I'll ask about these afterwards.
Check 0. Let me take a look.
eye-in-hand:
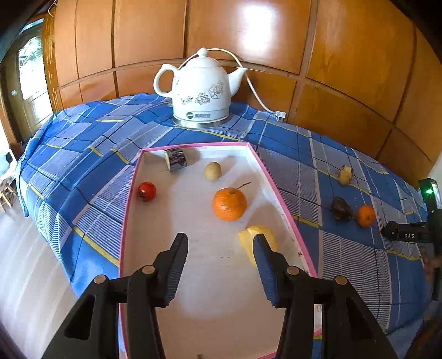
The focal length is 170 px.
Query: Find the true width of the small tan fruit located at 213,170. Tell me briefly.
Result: Maybe 1.0 in.
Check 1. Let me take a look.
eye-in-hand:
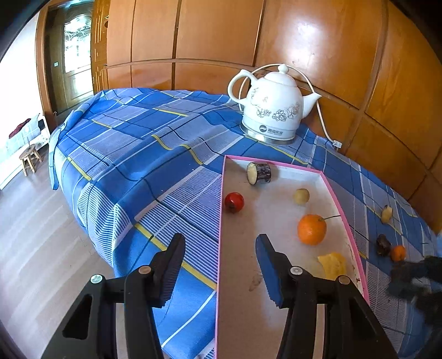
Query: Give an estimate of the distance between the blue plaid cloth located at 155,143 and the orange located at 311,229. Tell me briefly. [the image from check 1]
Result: 12.2 in or so.
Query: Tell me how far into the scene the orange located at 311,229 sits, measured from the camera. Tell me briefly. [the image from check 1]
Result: It's roughly 7.3 in from the lens.
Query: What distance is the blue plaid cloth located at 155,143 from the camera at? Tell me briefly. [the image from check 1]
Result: It's about 12.4 in away.
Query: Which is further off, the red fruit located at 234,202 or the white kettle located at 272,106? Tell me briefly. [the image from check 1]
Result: The farther one is the white kettle.
